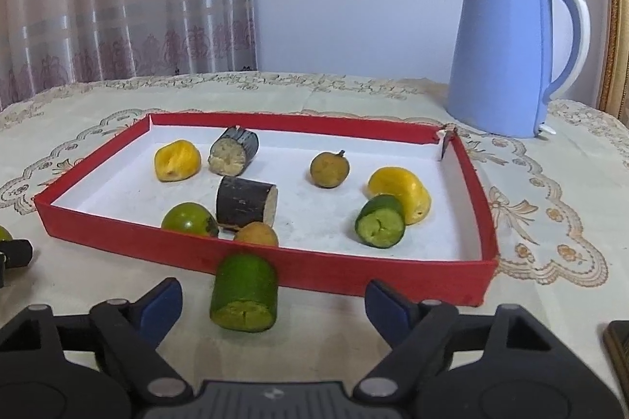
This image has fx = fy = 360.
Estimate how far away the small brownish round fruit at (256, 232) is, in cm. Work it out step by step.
Physical size ≈ 2.2 cm
Endpoints: (238, 230), (276, 235)
Size in pixels = √((276 − 238)² + (235 − 230)²) = 38 px
Distance = focal length × physical size / size in pixels = 360 × 2.2 / 38 = 20.8 cm
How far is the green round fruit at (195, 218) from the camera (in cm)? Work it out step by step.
Physical size ≈ 3.2 cm
Endpoints: (166, 213), (216, 222)
Size in pixels = √((216 − 166)² + (222 − 213)²) = 51 px
Distance = focal length × physical size / size in pixels = 360 × 3.2 / 51 = 22.6 cm
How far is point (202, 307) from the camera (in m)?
0.193
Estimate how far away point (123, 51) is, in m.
1.001
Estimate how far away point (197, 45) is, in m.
1.243
